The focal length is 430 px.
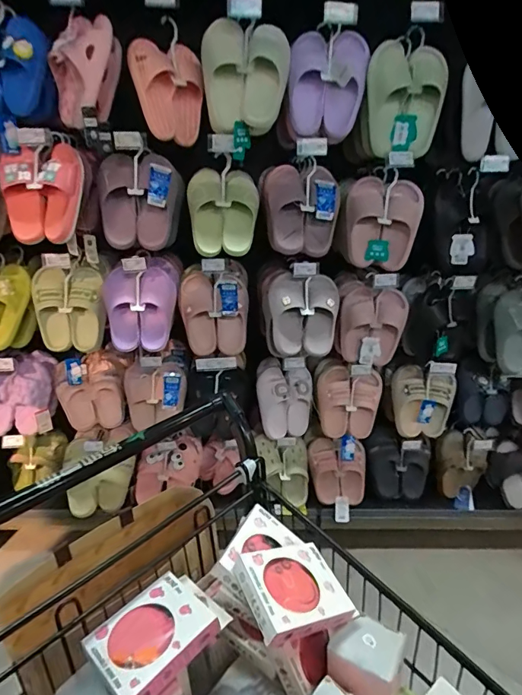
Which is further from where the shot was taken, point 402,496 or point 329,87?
point 402,496

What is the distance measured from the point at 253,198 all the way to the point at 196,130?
0.27 m

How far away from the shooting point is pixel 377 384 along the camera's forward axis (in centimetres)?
159.2

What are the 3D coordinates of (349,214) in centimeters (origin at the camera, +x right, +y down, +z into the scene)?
(27.4, -41.1, 131.5)

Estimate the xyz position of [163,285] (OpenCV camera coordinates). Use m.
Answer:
(-0.317, -0.201, 1.378)

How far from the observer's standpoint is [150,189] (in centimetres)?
117.7

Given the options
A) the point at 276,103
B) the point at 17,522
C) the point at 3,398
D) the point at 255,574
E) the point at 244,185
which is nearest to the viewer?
the point at 255,574

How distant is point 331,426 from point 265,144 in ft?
3.39

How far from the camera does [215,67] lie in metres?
1.16

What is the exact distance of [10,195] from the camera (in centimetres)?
113.2

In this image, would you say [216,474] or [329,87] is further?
[216,474]

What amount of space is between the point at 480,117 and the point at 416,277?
55.0 centimetres

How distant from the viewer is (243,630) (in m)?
0.56

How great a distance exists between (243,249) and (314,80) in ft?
1.70

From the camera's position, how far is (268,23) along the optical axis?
1142mm

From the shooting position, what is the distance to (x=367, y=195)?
4.267 ft

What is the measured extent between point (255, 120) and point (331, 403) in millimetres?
976

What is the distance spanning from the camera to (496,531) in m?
1.81

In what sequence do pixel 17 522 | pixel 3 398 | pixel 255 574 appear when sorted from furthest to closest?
pixel 17 522 > pixel 3 398 > pixel 255 574

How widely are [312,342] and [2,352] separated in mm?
1040

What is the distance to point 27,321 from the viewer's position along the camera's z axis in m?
1.43

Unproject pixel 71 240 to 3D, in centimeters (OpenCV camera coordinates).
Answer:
(-55.0, -31.0, 123.2)
